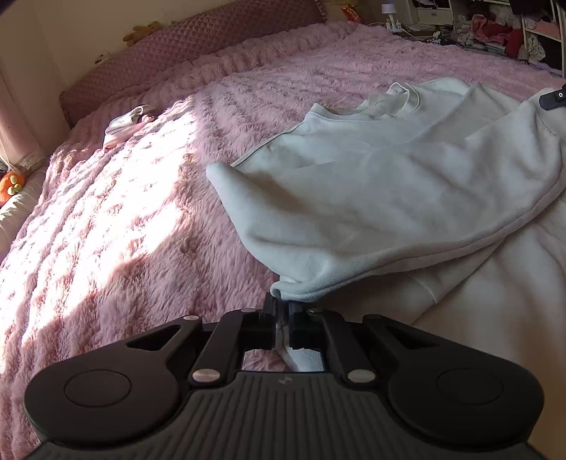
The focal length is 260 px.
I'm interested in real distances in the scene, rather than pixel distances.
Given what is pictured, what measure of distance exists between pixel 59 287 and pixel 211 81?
1280mm

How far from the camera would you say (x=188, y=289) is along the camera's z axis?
19.9cm

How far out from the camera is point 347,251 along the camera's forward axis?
0.509ft

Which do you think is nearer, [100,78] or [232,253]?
[232,253]

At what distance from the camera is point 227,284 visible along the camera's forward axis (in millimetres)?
192

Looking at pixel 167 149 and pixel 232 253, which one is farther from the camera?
pixel 167 149

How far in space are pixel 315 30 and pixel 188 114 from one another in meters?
1.12

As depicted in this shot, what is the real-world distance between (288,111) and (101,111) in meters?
1.44

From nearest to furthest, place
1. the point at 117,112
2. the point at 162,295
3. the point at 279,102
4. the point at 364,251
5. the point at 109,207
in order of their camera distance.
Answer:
the point at 364,251
the point at 162,295
the point at 109,207
the point at 279,102
the point at 117,112

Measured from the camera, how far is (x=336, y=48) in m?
1.00

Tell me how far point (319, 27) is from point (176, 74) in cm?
94.9

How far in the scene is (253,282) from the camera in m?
0.19

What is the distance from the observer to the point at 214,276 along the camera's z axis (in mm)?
202

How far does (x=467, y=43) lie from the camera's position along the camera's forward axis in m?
1.28

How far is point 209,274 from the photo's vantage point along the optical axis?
20.5 cm

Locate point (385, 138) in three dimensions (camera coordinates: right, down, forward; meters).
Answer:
(0.116, -0.112, 0.274)

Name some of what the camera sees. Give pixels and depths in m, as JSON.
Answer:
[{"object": "headboard", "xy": [198, 46], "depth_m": 1.386}, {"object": "pink blanket", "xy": [123, 219], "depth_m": 0.322}, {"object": "white shirt", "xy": [371, 184], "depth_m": 0.217}]

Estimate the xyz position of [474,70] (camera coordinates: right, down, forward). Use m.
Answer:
(0.449, -0.390, 0.409)
